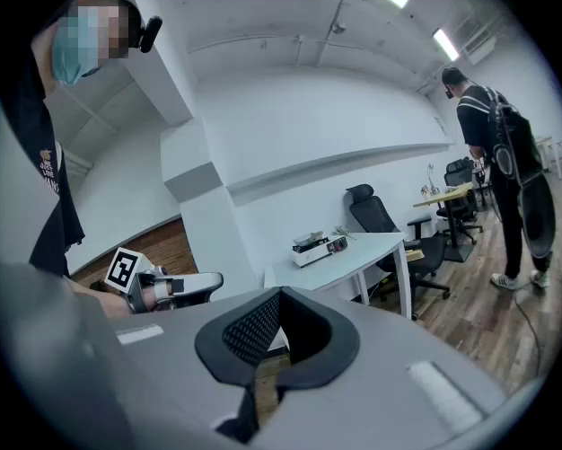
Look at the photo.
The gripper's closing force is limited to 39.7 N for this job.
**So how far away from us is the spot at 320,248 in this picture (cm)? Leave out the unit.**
74.6

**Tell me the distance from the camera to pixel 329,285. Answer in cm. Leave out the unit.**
48.1

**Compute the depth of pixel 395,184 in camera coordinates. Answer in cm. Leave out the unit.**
136.2

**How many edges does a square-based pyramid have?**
A square-based pyramid has eight edges.

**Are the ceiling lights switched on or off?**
The ceiling lights are switched on.

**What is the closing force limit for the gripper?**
39.7 N

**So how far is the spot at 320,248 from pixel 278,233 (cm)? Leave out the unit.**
48.8

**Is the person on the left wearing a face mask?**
Yes, a blue one.

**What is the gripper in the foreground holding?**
Nothing that can be seen.

